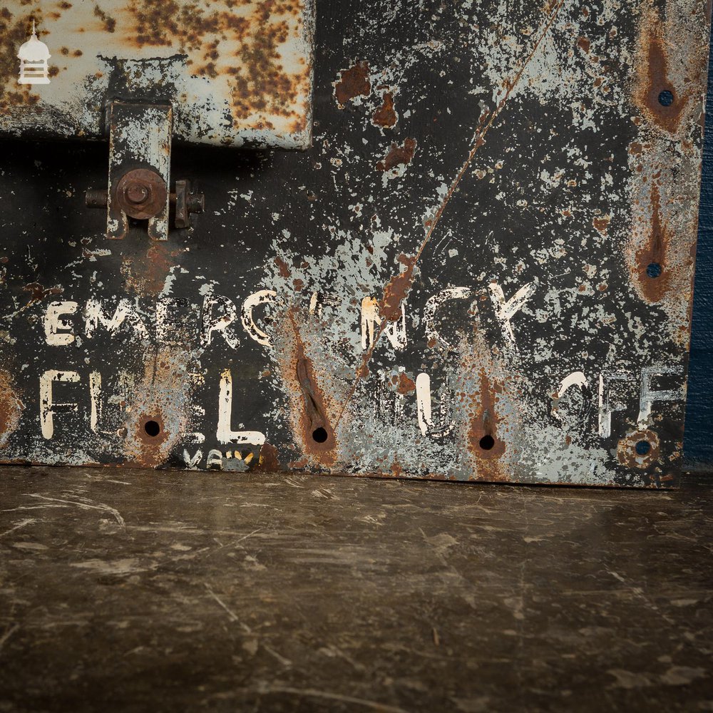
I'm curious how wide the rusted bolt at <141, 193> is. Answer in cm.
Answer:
2.2 cm.
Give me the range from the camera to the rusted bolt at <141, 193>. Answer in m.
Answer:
0.458 m.
